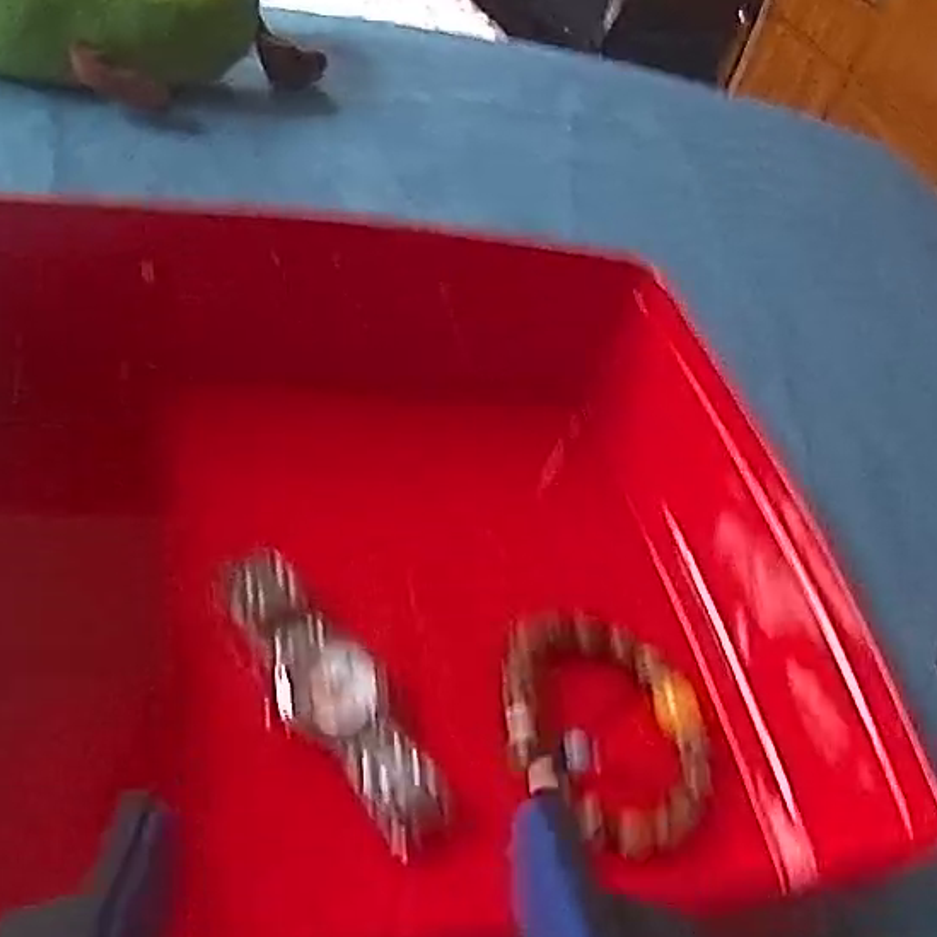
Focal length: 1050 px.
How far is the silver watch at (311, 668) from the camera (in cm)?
29.2
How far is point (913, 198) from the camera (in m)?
0.71
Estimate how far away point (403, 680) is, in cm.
29.7
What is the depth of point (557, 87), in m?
0.61
